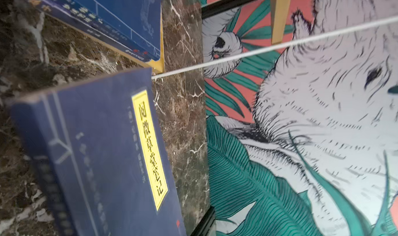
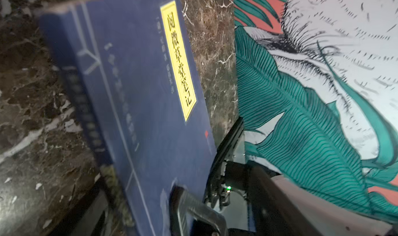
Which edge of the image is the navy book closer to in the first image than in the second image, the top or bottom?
bottom
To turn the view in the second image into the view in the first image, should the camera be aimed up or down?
up
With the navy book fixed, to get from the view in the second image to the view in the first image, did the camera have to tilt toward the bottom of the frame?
no
